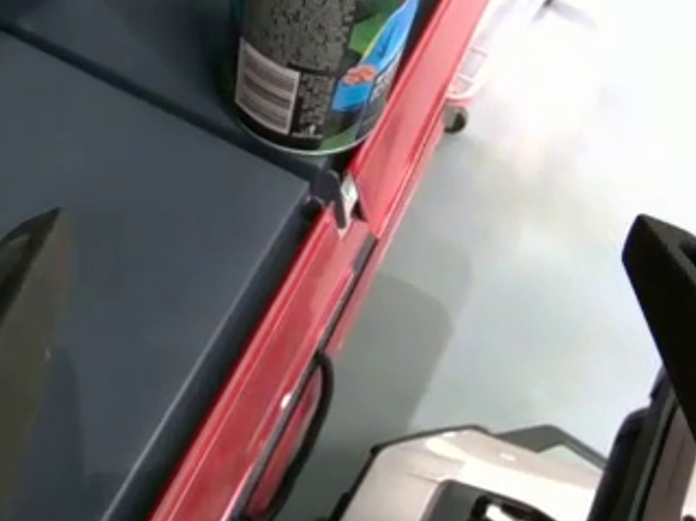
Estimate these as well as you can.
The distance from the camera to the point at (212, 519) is 23.3 centimetres.
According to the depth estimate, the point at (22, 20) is 28.5 centimetres from the camera.
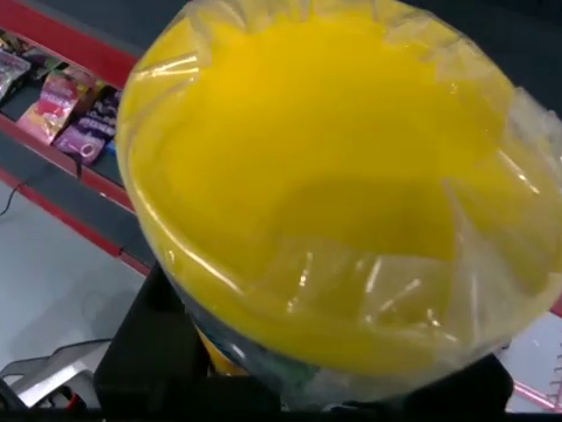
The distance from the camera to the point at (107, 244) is 115.2 centimetres.
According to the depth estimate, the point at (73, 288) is 117.7 centimetres from the camera.
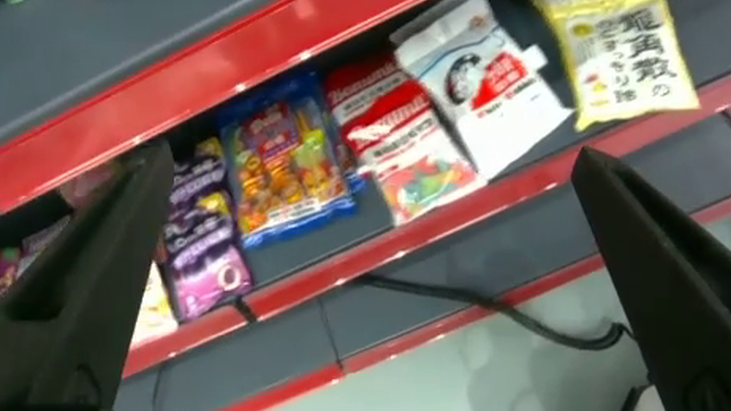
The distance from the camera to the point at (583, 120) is 65.5 centimetres.
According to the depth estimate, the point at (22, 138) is 32.9 centimetres from the camera.
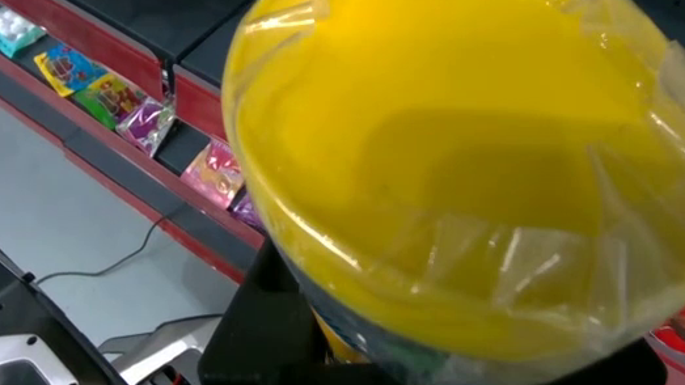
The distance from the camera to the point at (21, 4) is 44.4 centimetres.
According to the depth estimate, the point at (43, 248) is 130.1 centimetres from the camera.
